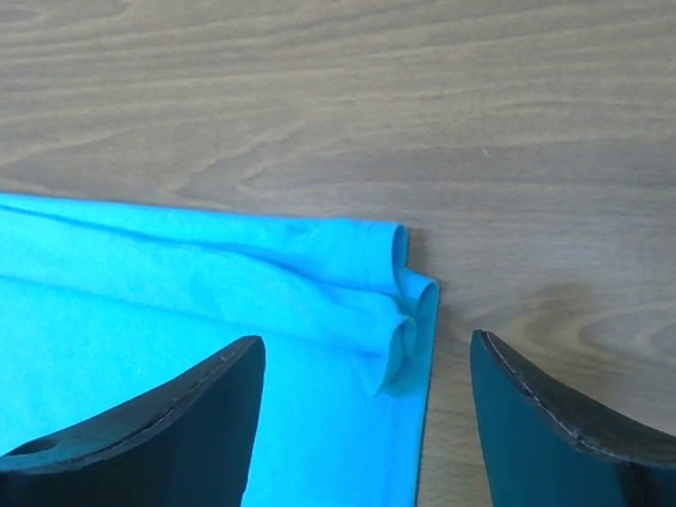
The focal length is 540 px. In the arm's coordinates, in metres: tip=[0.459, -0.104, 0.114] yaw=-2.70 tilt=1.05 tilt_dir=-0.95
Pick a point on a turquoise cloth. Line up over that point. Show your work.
Turquoise cloth: pixel (86, 301)
Spot straight below the gripper: (432, 350)
Error right in the picture: about -0.189 m
Error up in the picture: about 0.028 m
Picture right, in the arm's axes = (cos(yaw), sin(yaw)) = (cos(-2.70), sin(-2.70)) = (-0.904, -0.427)
Picture up, in the arm's axes = (-sin(yaw), cos(yaw)) = (0.427, -0.904)
Move = error right * picture right + error up * picture up = -0.189 * (-0.904, -0.427) + 0.028 * (0.427, -0.904) = (0.183, 0.055) m
Target = tip + move = (0.459, -0.104) + (0.183, 0.055) = (0.642, -0.049) m
Length of the move = sqrt(0.183^2 + 0.055^2) = 0.191 m
Lined up before moving (within 0.02 m)? 0.191 >= 0.02, so no
